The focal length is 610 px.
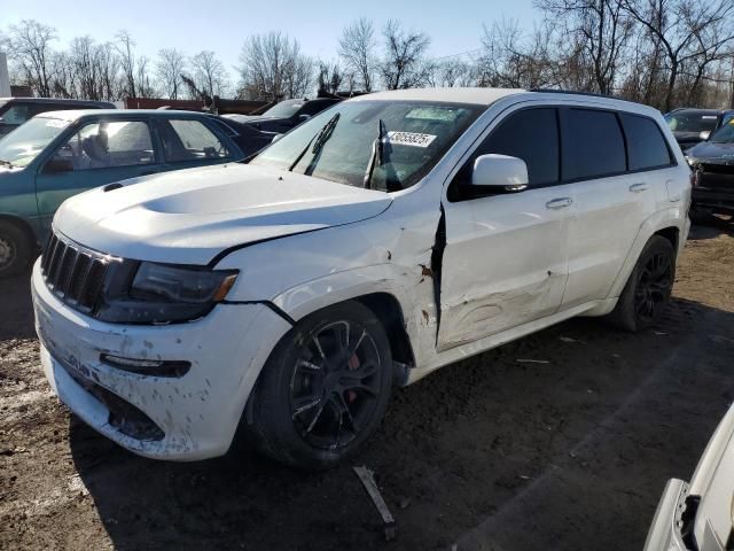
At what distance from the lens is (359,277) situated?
8.78ft

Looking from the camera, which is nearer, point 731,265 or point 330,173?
point 330,173

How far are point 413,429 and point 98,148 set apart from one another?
4693mm

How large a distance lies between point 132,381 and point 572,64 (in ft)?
93.4

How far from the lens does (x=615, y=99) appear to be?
451cm

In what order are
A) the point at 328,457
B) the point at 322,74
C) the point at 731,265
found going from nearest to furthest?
the point at 328,457 → the point at 731,265 → the point at 322,74

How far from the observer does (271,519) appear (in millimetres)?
2549

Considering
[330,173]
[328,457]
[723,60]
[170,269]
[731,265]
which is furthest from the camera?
[723,60]

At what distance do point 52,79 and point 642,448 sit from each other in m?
62.8

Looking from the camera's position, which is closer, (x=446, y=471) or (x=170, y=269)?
(x=170, y=269)

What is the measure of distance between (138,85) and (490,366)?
6115 cm

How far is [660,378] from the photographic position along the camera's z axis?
4.10 metres

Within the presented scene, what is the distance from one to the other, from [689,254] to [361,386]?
21.7 ft

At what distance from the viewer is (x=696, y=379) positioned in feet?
13.5

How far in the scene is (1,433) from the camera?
312cm

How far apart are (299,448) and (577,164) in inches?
100

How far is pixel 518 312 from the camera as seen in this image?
3.60 meters

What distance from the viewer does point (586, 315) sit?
4.39 m

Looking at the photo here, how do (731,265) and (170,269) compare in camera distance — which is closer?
(170,269)

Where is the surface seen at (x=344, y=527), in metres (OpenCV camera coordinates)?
(-0.09, 1.04, 2.52)

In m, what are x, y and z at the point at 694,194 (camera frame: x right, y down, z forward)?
(5.21, -1.29, 9.69)

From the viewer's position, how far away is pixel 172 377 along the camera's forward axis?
2338mm

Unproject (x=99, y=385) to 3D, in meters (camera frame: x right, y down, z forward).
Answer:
(-1.09, 0.45, 2.48)
